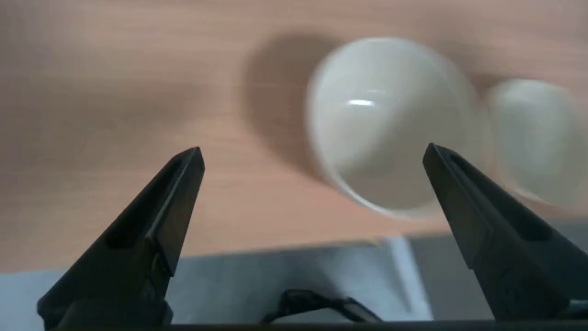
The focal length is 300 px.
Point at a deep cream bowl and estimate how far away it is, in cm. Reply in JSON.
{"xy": [390, 124], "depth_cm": 30.3}
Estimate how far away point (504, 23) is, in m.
0.389
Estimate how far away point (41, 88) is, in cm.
25.2
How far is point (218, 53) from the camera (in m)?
0.292
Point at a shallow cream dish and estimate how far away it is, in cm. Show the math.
Pixel: (539, 139)
Opposite edges: (529, 80), (552, 204)
Apparent size = √((552 − 529)² + (204 − 80)²) = 126 px
Actual size ≈ 14.4 cm
Depth = focal length × actual size / apparent size = 300 × 14.4 / 126 = 34.3 cm
